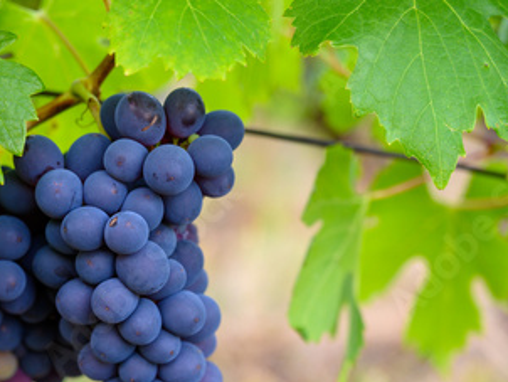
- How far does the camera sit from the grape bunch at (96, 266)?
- 30.3 centimetres
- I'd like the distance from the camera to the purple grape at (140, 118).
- 29.9 centimetres
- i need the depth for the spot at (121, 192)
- 30.5 centimetres
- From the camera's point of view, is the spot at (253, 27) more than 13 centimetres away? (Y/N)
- Y
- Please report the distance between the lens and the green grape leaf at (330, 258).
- 40.6 centimetres
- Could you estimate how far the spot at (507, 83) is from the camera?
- 30.9 centimetres
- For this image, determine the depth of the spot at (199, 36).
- 29.6 centimetres
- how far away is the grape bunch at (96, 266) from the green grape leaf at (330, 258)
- 13.5 centimetres
